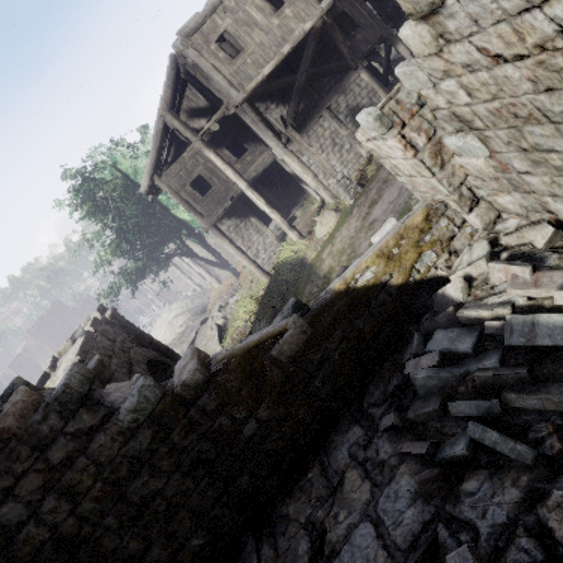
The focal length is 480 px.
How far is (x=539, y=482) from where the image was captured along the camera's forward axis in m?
4.63

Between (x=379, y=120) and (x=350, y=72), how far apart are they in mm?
14732

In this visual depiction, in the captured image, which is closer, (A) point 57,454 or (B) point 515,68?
(B) point 515,68

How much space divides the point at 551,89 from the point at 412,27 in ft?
5.12

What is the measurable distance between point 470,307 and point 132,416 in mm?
4779

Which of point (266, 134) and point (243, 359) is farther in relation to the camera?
point (266, 134)

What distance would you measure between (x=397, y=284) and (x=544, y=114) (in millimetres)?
3686

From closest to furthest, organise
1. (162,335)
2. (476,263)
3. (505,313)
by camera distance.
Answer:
(505,313)
(476,263)
(162,335)

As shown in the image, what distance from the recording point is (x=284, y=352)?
735 cm

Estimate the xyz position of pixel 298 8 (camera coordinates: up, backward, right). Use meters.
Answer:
(10.25, -16.84, 0.60)

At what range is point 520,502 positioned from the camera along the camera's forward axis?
470cm

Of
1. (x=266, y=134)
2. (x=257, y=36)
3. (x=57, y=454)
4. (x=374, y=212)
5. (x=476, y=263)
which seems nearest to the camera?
(x=476, y=263)

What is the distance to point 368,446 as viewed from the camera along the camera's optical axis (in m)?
6.92

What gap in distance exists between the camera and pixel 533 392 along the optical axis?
4839mm

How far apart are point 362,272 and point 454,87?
317 cm

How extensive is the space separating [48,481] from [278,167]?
65.9 ft

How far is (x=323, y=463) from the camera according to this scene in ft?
24.7

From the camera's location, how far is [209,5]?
647 inches

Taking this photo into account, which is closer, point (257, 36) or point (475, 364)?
point (475, 364)

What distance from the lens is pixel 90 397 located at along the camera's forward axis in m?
7.48

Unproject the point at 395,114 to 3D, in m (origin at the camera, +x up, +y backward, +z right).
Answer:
(2.46, -6.67, 1.68)

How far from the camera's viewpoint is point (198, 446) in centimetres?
748

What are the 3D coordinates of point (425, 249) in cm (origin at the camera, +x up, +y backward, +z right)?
(52, -751, 233)
